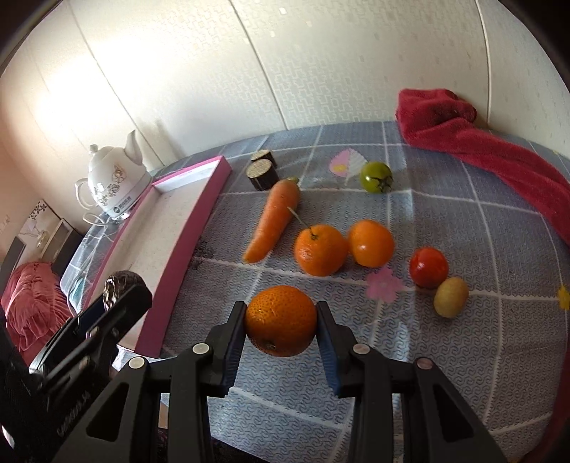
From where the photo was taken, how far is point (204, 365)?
0.07 meters

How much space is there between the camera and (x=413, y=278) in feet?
0.43

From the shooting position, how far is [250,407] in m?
0.12

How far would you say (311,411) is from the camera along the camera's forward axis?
11.2cm

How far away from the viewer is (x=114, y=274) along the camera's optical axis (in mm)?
125

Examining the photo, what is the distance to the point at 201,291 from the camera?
20.3 cm

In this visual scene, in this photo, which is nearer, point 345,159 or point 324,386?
point 324,386

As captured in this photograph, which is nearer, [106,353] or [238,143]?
[106,353]

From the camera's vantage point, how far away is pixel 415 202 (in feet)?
0.59

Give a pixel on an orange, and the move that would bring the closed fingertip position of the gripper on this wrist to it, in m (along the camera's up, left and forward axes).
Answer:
(280, 321), offset (0.003, 0.001, -0.032)

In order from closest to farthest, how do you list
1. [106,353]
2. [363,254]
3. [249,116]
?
[106,353], [363,254], [249,116]

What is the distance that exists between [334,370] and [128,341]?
0.783 ft

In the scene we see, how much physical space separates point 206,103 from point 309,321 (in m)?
0.45

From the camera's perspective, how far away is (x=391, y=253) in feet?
0.46

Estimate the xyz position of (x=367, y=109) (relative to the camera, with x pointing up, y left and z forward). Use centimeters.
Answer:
(23.4, -14.7, 29.3)

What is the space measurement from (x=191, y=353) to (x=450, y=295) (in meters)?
0.14

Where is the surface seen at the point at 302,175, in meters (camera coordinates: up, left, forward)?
(0.090, -0.027, 0.260)

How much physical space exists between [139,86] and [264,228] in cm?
49.7
